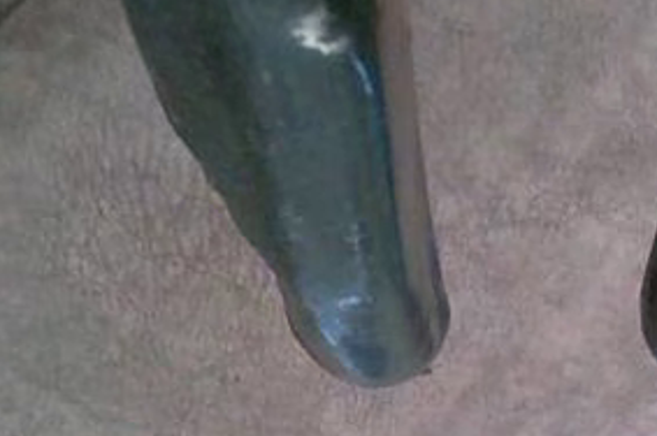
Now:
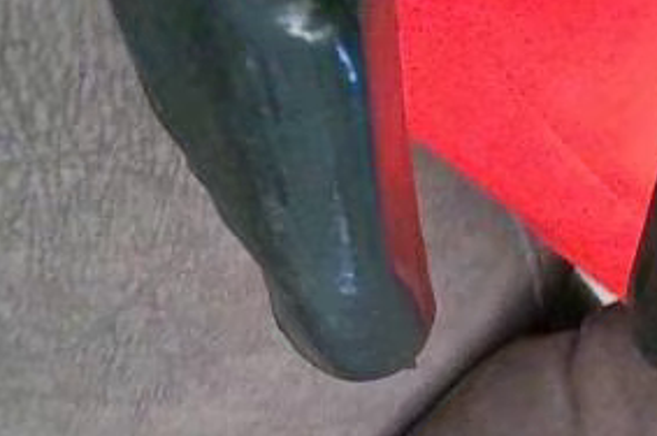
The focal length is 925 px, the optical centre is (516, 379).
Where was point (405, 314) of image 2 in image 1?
on the gripper
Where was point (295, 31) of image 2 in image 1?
on the gripper
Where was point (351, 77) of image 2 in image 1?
on the gripper
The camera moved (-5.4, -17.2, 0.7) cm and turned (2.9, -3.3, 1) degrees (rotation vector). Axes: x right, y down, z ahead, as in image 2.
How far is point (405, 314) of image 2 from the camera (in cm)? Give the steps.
Same point in image 1: it moves with the camera, so can't triangulate
Depth ≈ 8.5 cm
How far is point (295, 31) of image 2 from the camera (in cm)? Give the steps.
Same point in image 1: it moves with the camera, so can't triangulate
Depth ≈ 5.4 cm
